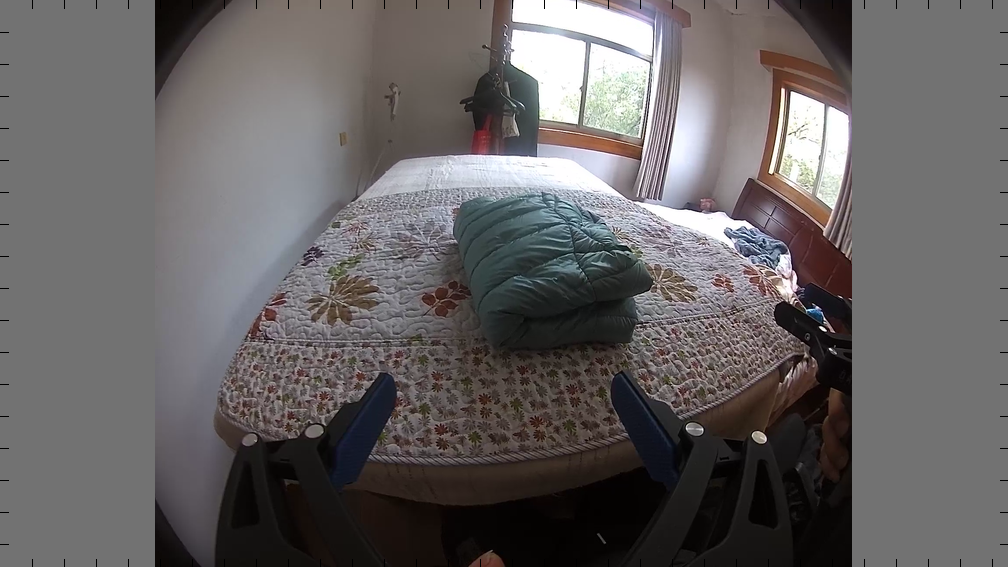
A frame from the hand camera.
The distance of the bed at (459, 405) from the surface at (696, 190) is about 3.30 m.
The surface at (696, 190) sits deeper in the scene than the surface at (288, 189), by 1.36 m.
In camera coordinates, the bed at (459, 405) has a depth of 0.24 m.
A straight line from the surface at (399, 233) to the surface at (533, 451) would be 0.47 m long.
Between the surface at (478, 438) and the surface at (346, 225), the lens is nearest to the surface at (478, 438).
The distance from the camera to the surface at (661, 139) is 1.81 m.
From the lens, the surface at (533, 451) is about 0.22 m away.
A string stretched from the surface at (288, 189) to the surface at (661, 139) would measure 2.80 m.
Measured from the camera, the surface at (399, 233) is 0.52 m away.
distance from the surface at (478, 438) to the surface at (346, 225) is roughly 0.58 m
